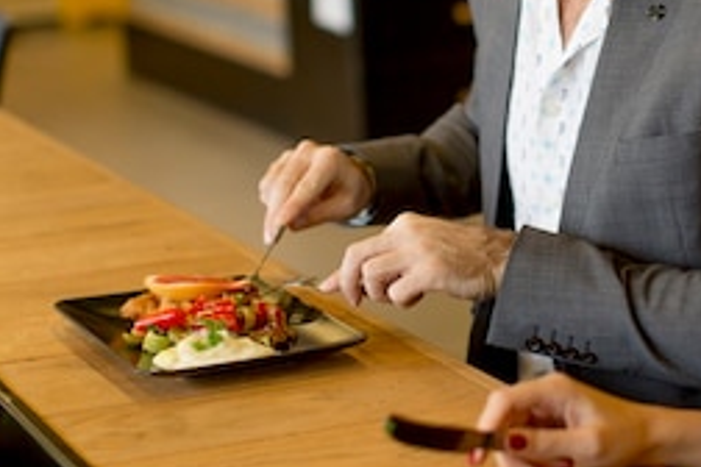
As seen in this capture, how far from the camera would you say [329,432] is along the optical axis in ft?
6.49

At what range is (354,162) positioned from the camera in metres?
2.59

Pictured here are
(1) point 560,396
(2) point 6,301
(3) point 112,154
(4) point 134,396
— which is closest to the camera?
(1) point 560,396

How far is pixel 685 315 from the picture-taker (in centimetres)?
215

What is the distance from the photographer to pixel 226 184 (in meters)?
7.11

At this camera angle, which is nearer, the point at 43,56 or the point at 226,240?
the point at 226,240

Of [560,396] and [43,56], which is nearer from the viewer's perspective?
[560,396]

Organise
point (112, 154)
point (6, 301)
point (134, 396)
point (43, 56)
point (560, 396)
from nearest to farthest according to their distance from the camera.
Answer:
point (560, 396)
point (134, 396)
point (6, 301)
point (112, 154)
point (43, 56)

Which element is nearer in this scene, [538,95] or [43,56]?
[538,95]

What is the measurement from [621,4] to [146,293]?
590 millimetres

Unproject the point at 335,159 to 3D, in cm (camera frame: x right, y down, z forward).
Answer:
(-2, -8, 254)

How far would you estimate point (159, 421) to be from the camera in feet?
6.63

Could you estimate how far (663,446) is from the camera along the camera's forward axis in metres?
1.81

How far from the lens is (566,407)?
178 cm

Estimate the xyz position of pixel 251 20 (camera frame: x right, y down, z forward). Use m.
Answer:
(-0.35, -0.76, 8.01)

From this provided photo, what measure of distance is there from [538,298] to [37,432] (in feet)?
1.68

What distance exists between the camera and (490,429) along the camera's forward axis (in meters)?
1.73

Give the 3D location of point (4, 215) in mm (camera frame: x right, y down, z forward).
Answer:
(-444, -24, 2928)

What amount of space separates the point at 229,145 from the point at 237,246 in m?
5.09

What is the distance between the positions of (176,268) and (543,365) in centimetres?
44

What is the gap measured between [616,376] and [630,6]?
39cm

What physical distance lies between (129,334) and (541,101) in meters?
0.56

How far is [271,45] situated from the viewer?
784cm
